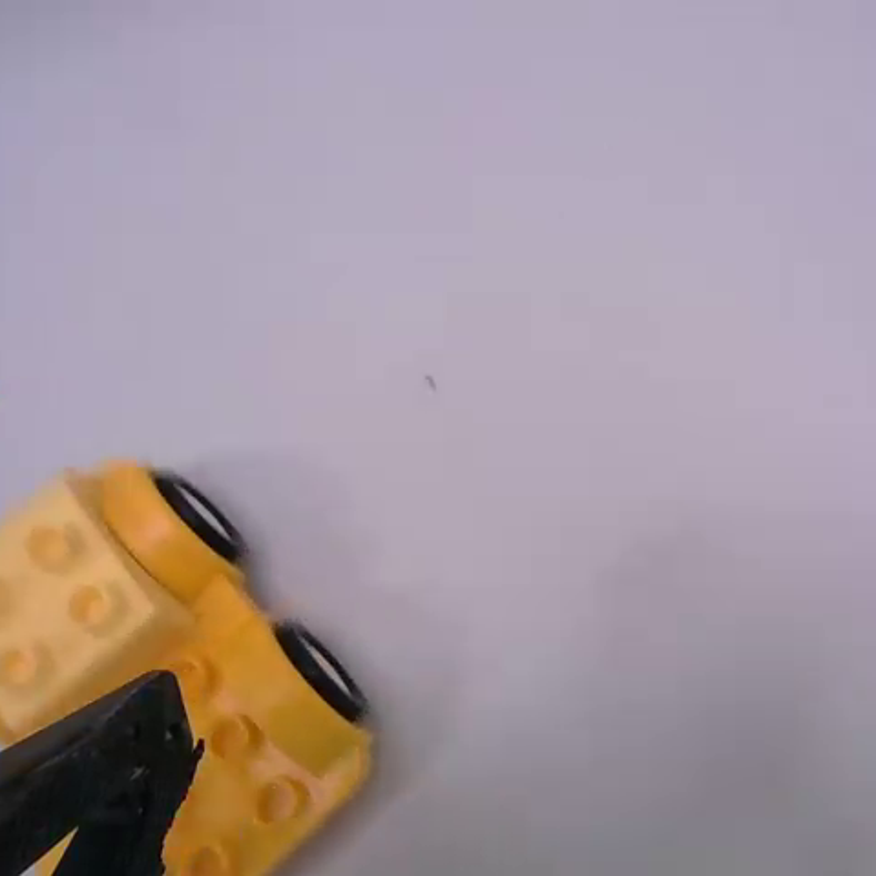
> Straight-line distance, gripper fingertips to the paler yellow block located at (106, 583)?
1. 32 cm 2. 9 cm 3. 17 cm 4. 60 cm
2.
